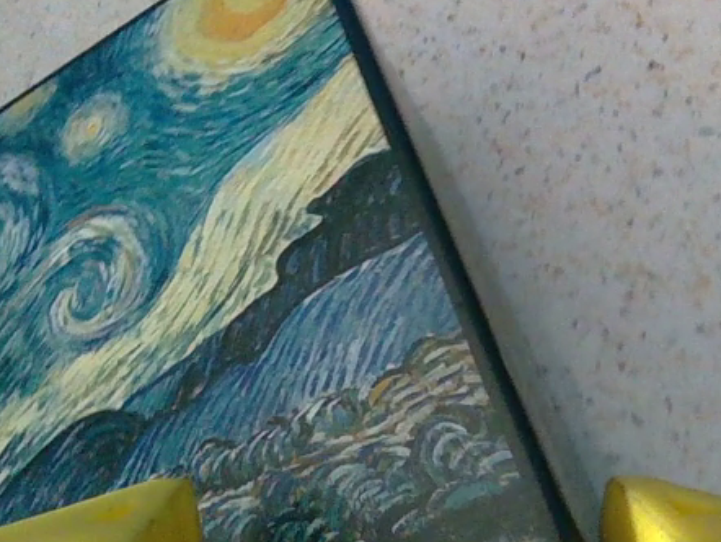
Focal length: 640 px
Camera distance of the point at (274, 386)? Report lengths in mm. 112 mm
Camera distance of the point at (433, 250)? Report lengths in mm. 108 mm
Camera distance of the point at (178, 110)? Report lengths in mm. 149 mm
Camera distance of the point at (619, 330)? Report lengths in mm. 171 mm
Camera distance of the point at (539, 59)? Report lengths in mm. 215 mm
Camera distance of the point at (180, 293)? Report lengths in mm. 129 mm
